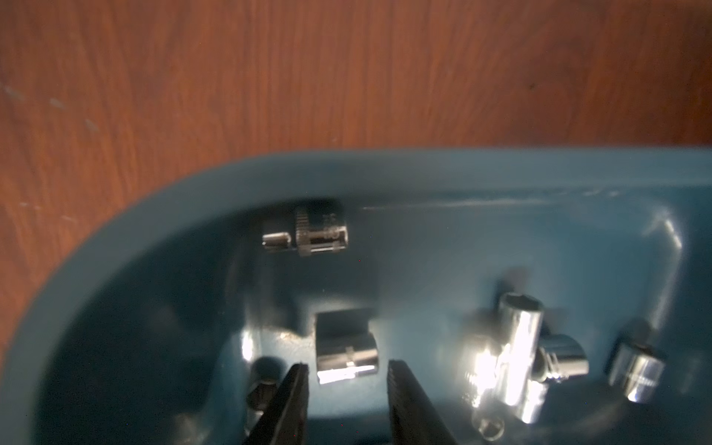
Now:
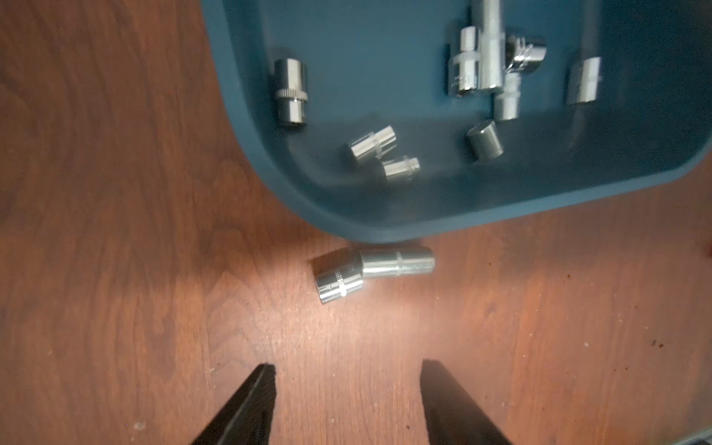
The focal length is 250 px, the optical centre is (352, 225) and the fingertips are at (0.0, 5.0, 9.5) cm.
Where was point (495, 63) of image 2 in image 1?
[517, 382]
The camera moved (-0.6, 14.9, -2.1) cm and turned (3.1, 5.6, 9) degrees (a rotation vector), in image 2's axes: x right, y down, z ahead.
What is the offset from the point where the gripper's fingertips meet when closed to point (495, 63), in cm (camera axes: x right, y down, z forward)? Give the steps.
In image 1: (517, 382)
Lens distortion: small
With the camera's turn undone = (517, 382) rotated by (-3.1, -5.6, -9) degrees = (511, 365)
Disparity in y = 365 - 63 = 302 px
Pixels from centre = 365 - 225 = 140 px
Depth = (focal length · move down - pixels from centre · move ahead) / disparity = (250 · 14.9 - 140 · (-2.1)) / 302 = (3725 - (-294)) / 302 = 4019 / 302 = 13.3 cm
Right of the camera ≈ 7.7 cm
Down from the camera ≈ -8.1 cm
Offset = (right, down, depth) - fingertips = (7.7, -8.1, 13.3) - (0.0, 5.0, 9.5) = (7.7, -13.1, 3.8) cm
If I closed now, would that point be between the fingertips? no
